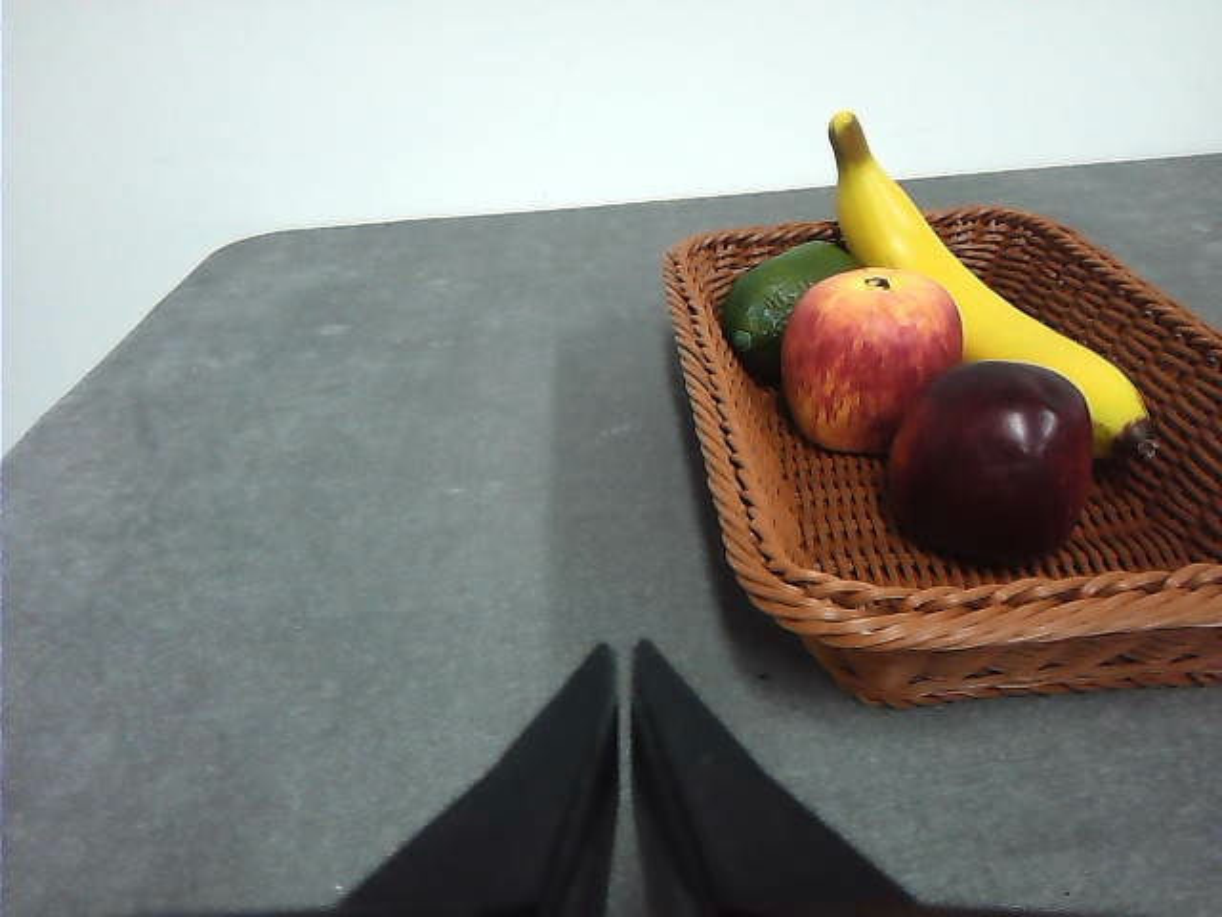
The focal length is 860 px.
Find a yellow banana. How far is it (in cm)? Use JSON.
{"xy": [884, 228], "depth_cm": 39.4}
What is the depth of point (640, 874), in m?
0.221
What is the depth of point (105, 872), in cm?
22.9
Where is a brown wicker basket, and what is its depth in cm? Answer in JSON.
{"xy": [909, 625], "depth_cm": 20.7}
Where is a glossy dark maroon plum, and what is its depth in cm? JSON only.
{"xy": [990, 449], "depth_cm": 26.4}
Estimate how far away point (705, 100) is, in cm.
67.0
